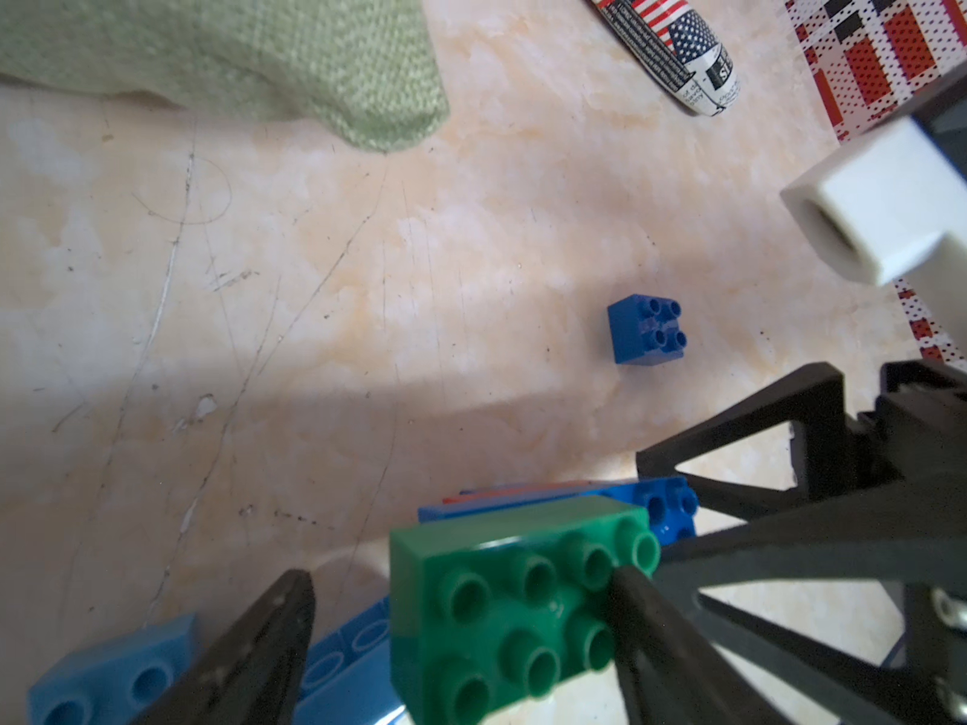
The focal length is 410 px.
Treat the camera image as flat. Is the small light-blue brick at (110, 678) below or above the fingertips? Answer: The small light-blue brick at (110, 678) appears below the fingertips in the camera image.
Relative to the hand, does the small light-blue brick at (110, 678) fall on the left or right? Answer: Going by the photo, left.
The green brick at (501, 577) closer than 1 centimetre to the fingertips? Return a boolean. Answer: False
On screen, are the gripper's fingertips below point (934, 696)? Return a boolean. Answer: False.
